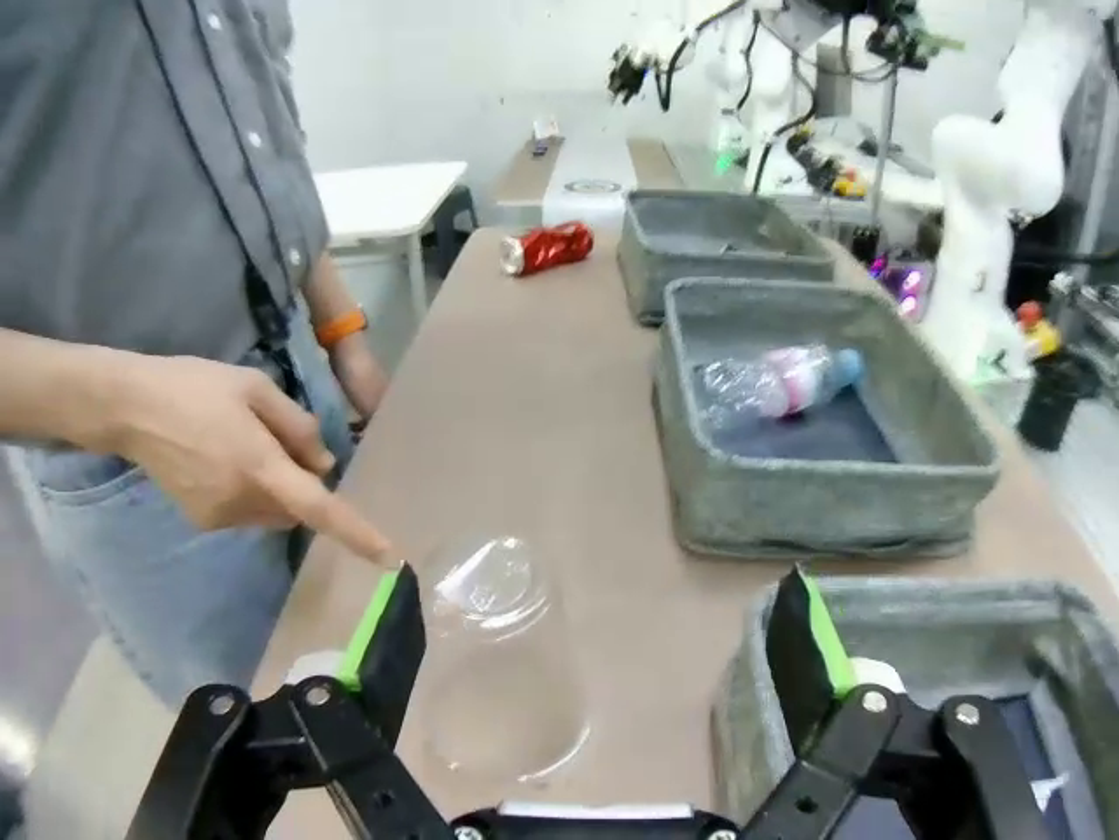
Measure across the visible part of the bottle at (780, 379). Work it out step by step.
True size ≈ 5.4 cm
Edges: (775, 351), (788, 415)
Size in pixels = √((788 − 775)² + (415 − 351)²) = 65 px
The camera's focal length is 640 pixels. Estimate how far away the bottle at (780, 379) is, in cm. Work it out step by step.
Distance from the camera = focal length × true size / size in pixels = 640 × 5.4 / 65 = 53.2 cm
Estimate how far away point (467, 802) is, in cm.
26.9
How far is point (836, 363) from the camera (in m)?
0.535
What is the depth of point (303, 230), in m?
0.455
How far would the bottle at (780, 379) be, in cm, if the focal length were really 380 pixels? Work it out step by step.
Distance from the camera = focal length × true size / size in pixels = 380 × 5.4 / 65 = 31.6 cm
